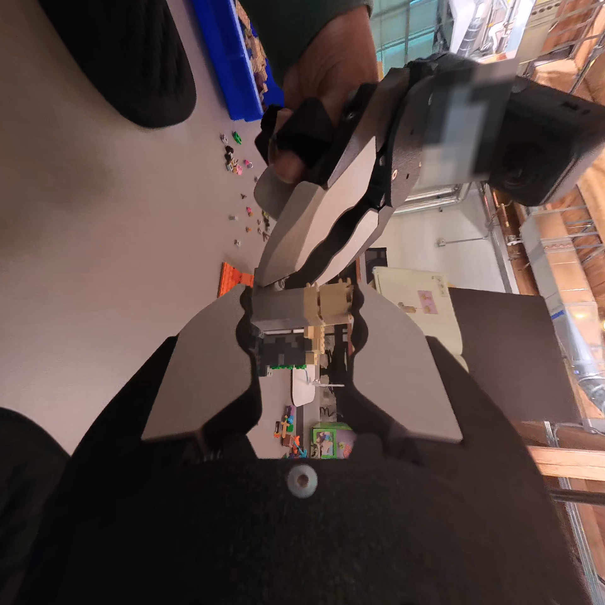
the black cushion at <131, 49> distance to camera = 19 centimetres
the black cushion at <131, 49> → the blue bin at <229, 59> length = 17 centimetres
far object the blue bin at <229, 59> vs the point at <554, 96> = the blue bin at <229, 59>
